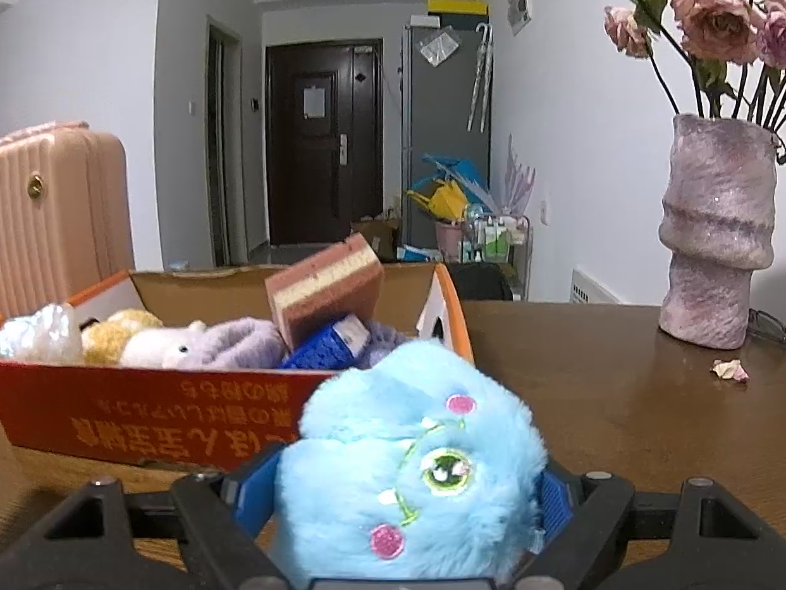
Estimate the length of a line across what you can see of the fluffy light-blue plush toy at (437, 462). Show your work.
True span ~ 6.9 cm
Edges: (278, 468), (546, 458)
Span in pixels = sqrt((546 - 278)**2 + (468 - 458)**2) = 268 px
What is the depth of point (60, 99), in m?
2.070
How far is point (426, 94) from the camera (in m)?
2.622
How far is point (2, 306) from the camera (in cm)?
41.1
